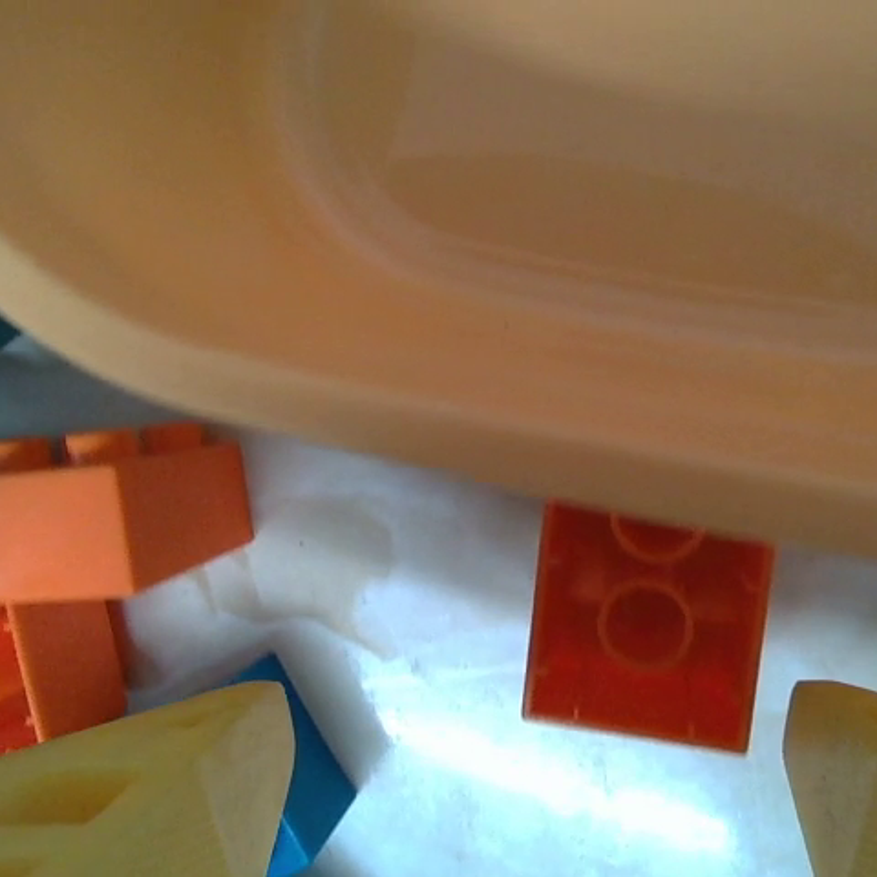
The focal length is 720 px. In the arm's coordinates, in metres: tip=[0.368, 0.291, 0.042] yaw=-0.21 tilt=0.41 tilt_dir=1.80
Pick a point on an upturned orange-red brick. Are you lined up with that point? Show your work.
Upturned orange-red brick: pixel (647, 625)
Where the gripper would land: (548, 691)
Error right in the image ≈ 0.013 m
Error up in the image ≈ 0.010 m
Image right, in the arm's axes = (cos(yaw), sin(yaw)) = (cos(-0.21), sin(-0.21)) = (0.978, -0.208)
Image up, in the arm's axes = (-sin(yaw), cos(yaw)) = (0.208, 0.978)
Move = error right · image right + error up · image up = 0.013 · (0.978, -0.208) + 0.010 · (0.208, 0.978) = (0.015, 0.007) m
Goal = tip + move = (0.368, 0.291) + (0.015, 0.007) = (0.383, 0.298) m
Length of the move = √(0.015² + 0.007²) = 0.017 m
Lined up (within 0.02 m)? 0.017 < 0.02, so yes
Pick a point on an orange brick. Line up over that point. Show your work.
Orange brick: pixel (95, 521)
Where the gripper would land: (548, 691)
Error right in the image ≈ -0.062 m
Error up in the image ≈ 0.025 m
Image right, in the arm's axes = (cos(yaw), sin(yaw)) = (cos(-0.21), sin(-0.21)) = (0.978, -0.208)
Image up, in the arm's axes = (-sin(yaw), cos(yaw)) = (0.208, 0.978)
Move = error right · image right + error up · image up = -0.062 · (0.978, -0.208) + 0.025 · (0.208, 0.978) = (-0.055, 0.037) m
Goal = tip + move = (0.368, 0.291) + (-0.055, 0.037) = (0.313, 0.328) m
Length of the move = √((-0.055)² + 0.037²) = 0.066 m
Lined up before the move (within 0.02 m)? 0.066 ≥ 0.02, so no
